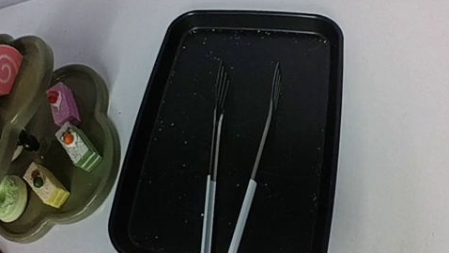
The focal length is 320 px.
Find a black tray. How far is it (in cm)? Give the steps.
Location: (159, 200)
Endpoints: (134, 129), (336, 158)
Size in the image = sqrt((336 - 134)^2 + (158 - 129)^2) = 204 px
True size ≈ 23.8 cm
Distance = focal length * true size / size in the image = 320 * 23.8 / 204 = 37.3 cm
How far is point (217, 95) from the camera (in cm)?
40.3
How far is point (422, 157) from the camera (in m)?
0.335
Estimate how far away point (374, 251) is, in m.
0.312
